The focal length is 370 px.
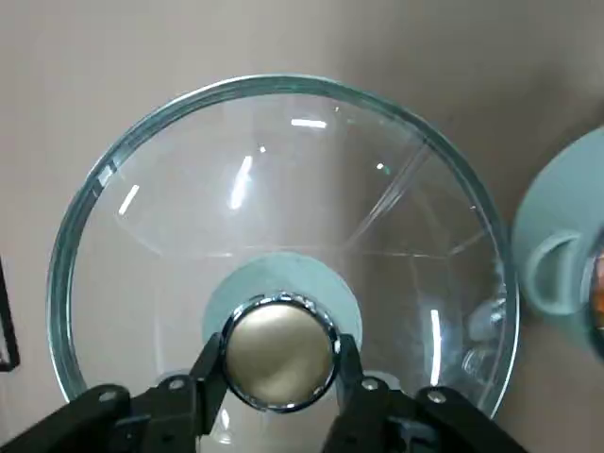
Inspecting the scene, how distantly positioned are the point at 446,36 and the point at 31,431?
439 millimetres

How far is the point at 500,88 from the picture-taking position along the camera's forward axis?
386 millimetres

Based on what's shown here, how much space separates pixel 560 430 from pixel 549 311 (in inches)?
10.87

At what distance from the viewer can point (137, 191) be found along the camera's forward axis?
205 millimetres

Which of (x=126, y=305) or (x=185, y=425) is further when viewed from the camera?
(x=126, y=305)

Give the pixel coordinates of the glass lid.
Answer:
(283,190)

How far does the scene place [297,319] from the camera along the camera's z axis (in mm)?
136

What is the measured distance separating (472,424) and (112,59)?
460 mm

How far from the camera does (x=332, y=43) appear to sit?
1.257 ft

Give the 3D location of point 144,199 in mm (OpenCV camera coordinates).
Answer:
(-92, -19, 211)

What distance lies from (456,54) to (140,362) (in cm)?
40.4

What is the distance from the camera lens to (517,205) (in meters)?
0.41

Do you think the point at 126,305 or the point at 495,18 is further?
the point at 495,18

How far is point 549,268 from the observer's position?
0.31m

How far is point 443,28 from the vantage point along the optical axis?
37.6 cm

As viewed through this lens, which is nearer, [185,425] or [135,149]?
[185,425]

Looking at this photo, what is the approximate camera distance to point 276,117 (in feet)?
0.71

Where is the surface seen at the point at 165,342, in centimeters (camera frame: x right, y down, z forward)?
(-8.6, 6.9, 22.8)
